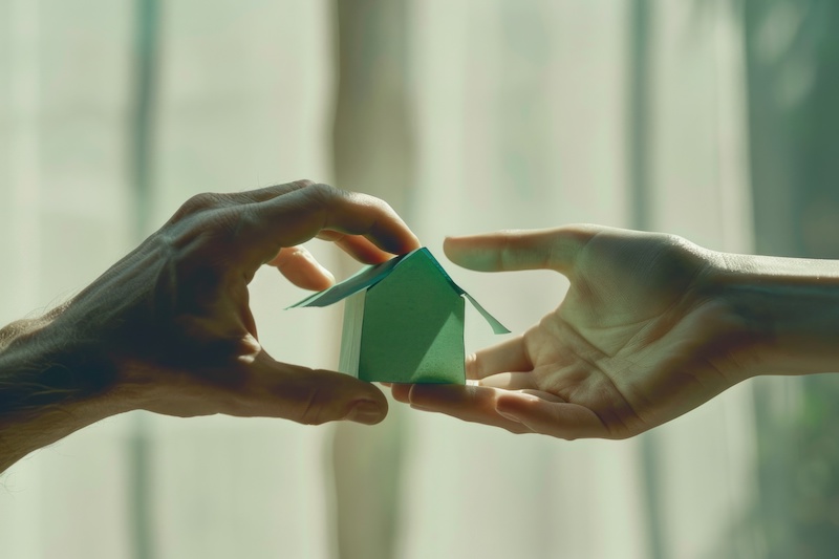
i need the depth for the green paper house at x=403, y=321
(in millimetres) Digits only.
532
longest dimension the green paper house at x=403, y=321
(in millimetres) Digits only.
105
